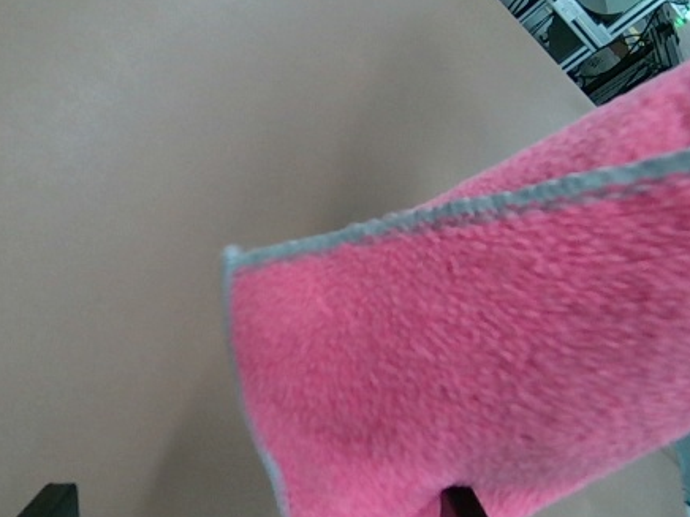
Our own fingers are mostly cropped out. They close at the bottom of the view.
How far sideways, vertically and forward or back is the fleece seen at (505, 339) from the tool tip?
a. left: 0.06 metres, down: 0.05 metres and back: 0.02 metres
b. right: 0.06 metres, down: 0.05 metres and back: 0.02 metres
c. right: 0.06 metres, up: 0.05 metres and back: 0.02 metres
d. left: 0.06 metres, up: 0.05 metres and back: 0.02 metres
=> c
